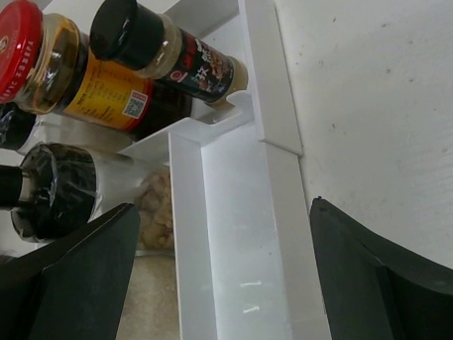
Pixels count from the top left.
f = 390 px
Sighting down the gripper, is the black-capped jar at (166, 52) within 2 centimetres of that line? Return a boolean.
false

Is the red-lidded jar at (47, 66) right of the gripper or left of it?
left

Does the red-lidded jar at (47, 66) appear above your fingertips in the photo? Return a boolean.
true

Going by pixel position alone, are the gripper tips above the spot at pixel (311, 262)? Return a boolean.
true

